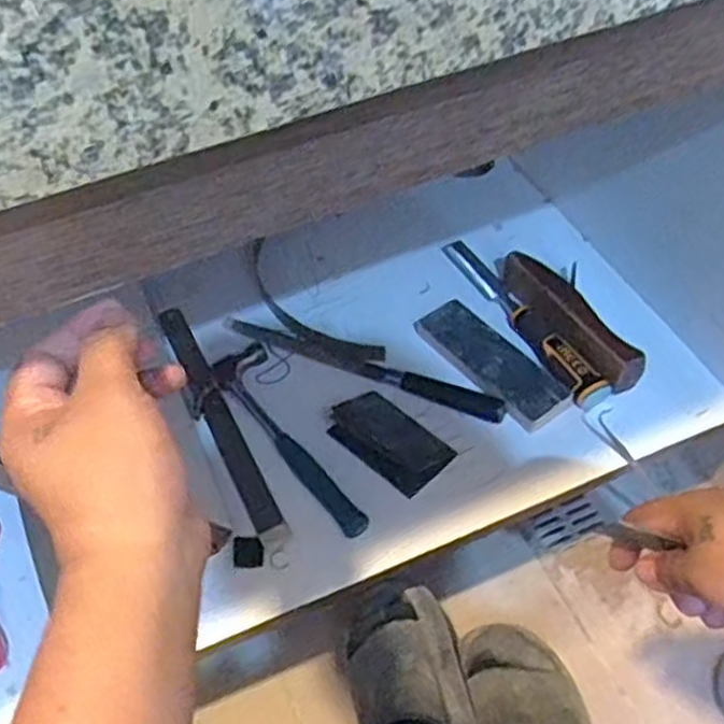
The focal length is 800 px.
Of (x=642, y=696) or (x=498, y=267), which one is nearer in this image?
(x=642, y=696)

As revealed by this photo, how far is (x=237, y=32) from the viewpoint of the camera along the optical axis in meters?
0.28

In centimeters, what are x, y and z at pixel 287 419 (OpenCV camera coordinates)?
(-7.6, 5.9, 82.3)

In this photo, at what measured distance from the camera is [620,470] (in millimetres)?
789

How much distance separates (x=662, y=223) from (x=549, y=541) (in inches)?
14.67

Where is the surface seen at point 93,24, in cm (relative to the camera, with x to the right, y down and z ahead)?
(-8.6, -10.8, 25.7)

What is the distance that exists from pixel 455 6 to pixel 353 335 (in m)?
0.60

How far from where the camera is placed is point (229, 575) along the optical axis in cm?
71.7

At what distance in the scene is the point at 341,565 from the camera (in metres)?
0.73

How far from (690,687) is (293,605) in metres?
0.42

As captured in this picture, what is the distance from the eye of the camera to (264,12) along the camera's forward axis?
27.7 cm

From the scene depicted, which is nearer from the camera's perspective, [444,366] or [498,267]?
[444,366]

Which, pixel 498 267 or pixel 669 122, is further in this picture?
pixel 498 267

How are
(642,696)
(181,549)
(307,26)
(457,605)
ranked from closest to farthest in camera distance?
(307,26) → (181,549) → (642,696) → (457,605)

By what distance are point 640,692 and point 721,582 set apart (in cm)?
44.7

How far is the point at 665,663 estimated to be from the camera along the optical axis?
816 millimetres

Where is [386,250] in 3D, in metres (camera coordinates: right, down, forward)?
(0.031, -0.140, 1.003)

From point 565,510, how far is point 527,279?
280mm

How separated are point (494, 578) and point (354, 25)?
71.7 centimetres

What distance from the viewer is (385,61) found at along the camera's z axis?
311 millimetres

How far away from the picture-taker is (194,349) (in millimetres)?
899

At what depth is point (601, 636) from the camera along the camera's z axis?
0.84 metres

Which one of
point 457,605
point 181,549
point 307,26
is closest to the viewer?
point 307,26
